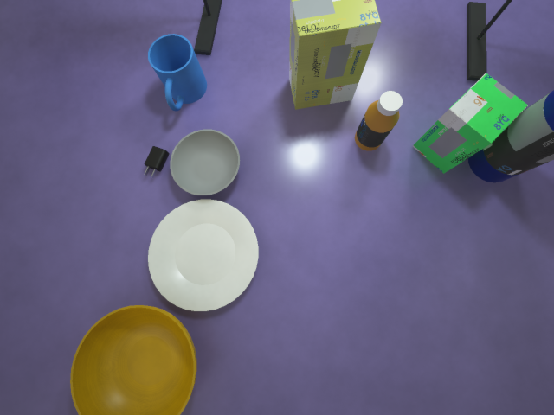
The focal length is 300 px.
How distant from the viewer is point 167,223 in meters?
0.476

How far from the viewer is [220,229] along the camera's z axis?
0.482 meters

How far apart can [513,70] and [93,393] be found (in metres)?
0.851

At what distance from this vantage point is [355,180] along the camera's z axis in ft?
1.630

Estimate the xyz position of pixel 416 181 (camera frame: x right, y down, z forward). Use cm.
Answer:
(23.2, -4.4, 49.3)

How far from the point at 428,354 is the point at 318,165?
33.3cm

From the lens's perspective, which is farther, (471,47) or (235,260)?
(471,47)

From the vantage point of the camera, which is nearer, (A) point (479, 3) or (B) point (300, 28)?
(B) point (300, 28)

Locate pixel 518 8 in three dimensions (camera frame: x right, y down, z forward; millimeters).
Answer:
(453, -375, 559)

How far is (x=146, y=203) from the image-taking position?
0.500 meters

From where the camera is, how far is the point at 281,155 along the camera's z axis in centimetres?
51.0

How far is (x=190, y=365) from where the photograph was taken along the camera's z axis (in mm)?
425

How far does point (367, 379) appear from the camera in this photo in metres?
0.431

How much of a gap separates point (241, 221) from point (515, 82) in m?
0.538

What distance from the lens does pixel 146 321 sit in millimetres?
447

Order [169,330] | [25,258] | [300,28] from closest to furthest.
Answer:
[300,28]
[169,330]
[25,258]

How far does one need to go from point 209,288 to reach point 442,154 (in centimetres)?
41.8

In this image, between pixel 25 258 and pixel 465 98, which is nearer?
pixel 465 98

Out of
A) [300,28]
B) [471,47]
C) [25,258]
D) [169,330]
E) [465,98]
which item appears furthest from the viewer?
[471,47]

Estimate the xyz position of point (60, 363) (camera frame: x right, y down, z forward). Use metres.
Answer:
(-0.327, 0.236, 0.450)

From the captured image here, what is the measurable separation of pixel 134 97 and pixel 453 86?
0.573 m

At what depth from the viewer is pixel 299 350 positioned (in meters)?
0.443

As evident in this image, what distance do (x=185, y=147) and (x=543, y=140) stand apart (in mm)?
496
